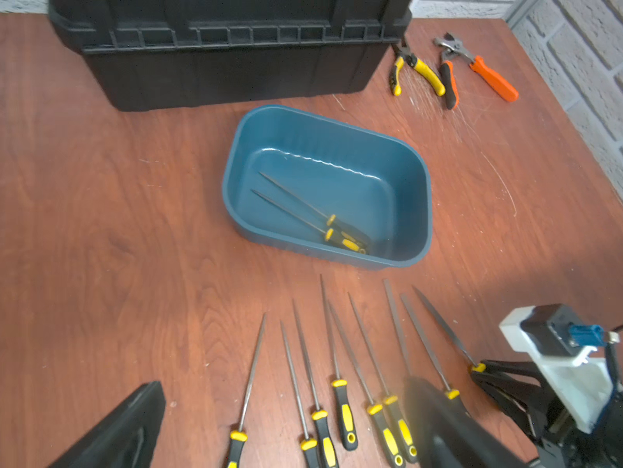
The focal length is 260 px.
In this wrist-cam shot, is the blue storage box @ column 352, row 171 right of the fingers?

Yes

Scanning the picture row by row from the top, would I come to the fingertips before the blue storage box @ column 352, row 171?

No

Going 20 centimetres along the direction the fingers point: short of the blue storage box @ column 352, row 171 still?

Yes

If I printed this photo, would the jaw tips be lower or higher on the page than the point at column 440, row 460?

Higher

